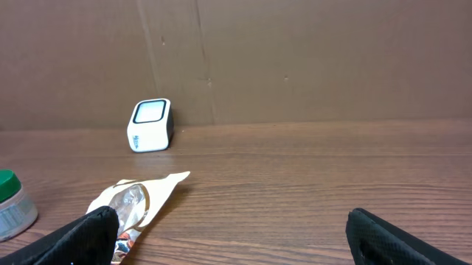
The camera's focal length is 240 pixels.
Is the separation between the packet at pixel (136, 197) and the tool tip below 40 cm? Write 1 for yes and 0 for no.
1
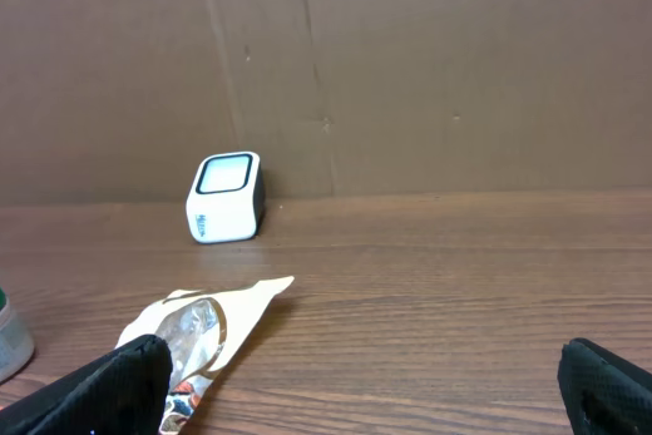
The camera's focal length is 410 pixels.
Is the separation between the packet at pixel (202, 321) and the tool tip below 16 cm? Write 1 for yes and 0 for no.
0
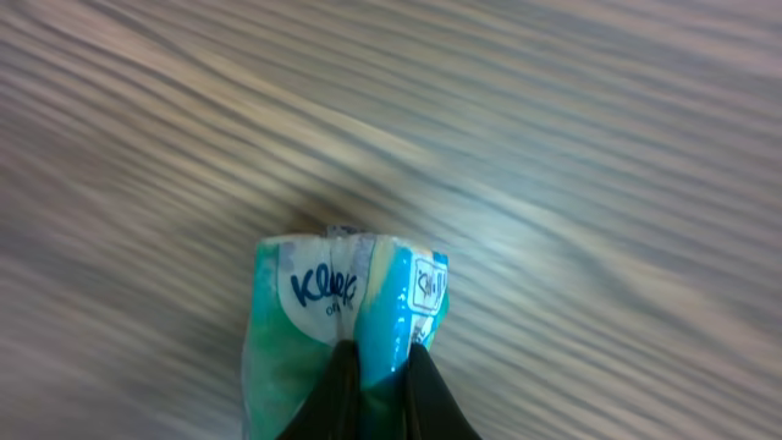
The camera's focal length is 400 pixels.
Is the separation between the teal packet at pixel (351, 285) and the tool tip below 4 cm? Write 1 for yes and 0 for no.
1
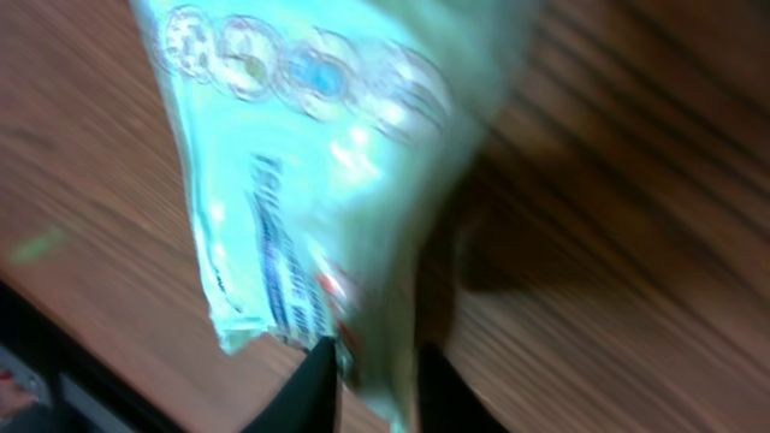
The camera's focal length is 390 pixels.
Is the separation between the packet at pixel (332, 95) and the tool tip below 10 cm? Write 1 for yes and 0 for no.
1
